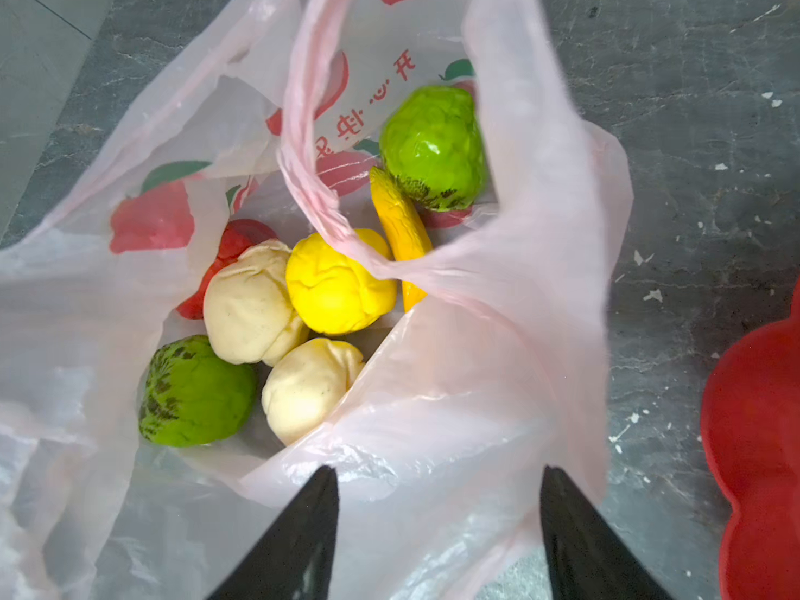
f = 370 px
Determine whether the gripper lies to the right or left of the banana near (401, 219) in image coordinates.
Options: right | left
right
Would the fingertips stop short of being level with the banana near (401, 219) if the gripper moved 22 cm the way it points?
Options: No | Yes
No
